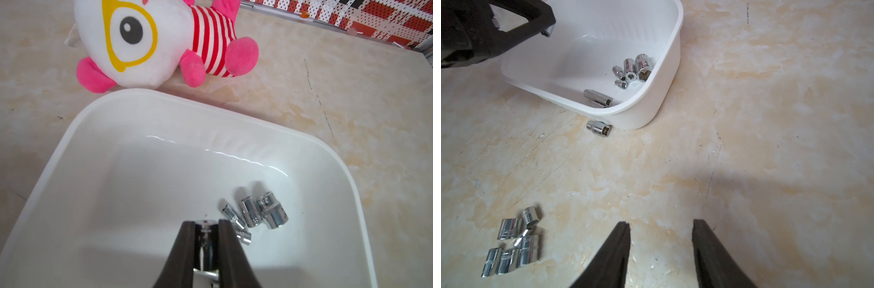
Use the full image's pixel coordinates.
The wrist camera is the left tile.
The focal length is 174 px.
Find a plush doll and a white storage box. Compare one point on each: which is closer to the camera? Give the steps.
Plush doll: at (158, 32), depth ≈ 17.2 cm
White storage box: at (142, 93), depth ≈ 15.0 cm
Depths: 15.0 < 17.2
Answer: white storage box
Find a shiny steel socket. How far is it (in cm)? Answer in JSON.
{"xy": [205, 244], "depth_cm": 7.9}
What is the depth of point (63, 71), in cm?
21.3
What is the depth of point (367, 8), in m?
0.405
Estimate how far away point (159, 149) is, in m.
0.196
